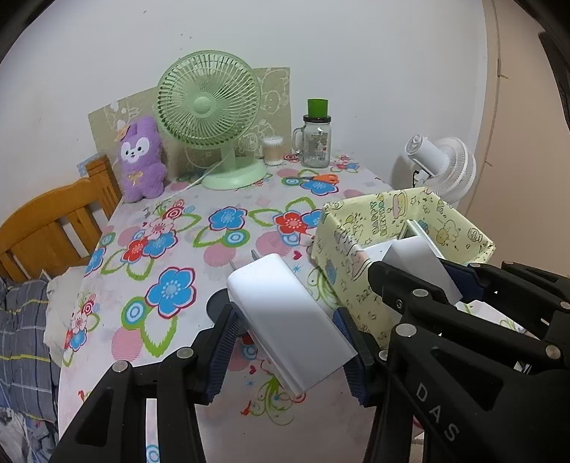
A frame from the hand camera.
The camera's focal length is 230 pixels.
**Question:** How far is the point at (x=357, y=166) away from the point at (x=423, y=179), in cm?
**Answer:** Around 31.5 centimeters.

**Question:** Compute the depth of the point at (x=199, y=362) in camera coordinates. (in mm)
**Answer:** Around 66 millimeters.

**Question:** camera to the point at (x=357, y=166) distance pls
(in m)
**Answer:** Around 0.616 meters.

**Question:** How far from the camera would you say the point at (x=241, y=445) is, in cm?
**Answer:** Around 13.9 centimeters.

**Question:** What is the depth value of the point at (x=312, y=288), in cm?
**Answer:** Around 28.9 centimeters.

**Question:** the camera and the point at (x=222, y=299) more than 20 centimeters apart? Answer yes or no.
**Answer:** Yes.

